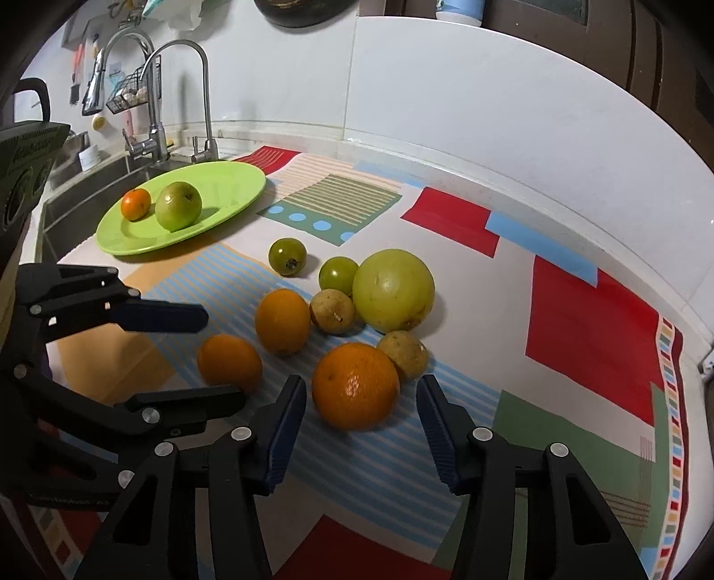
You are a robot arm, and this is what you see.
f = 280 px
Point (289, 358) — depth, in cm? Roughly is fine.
roughly 15 centimeters
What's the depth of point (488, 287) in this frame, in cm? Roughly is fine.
roughly 22 centimeters
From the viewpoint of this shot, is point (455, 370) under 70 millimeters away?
no
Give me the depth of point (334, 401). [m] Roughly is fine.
roughly 0.11 meters
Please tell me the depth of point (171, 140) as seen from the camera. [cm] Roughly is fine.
roughly 53 centimeters
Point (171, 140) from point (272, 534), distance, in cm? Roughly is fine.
roughly 88 centimeters
